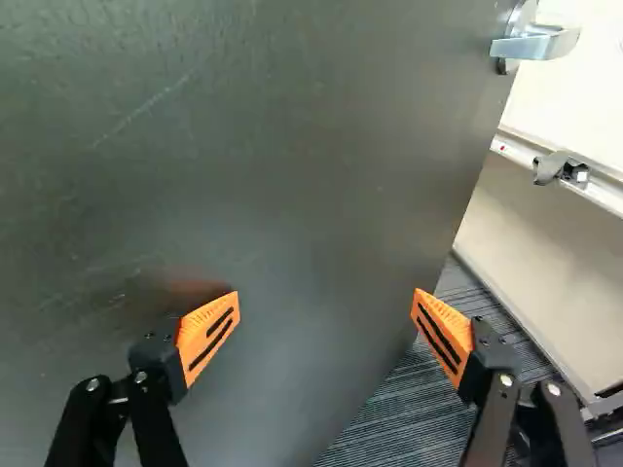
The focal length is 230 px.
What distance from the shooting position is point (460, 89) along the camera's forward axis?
281 millimetres

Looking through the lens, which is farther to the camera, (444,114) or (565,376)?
(565,376)

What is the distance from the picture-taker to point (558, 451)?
0.077 metres

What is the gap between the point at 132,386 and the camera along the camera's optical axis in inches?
3.89

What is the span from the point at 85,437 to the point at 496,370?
0.568 feet

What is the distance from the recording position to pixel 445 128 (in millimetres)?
299

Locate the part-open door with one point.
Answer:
(291, 145)

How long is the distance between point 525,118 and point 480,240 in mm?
617

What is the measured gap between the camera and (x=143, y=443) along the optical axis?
3.12 inches

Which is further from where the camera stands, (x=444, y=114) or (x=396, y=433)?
(x=396, y=433)

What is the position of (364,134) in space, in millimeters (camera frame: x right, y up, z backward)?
(41, 100, -212)

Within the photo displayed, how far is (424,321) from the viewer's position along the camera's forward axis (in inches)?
6.32

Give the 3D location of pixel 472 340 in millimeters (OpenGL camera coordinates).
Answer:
(81, -51, -122)

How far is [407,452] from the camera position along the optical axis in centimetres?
75.4

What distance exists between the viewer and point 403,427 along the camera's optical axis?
80.3cm

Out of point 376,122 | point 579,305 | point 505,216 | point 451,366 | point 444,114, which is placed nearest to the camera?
point 451,366

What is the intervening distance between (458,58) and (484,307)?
1182 mm

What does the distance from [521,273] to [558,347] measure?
0.304 meters
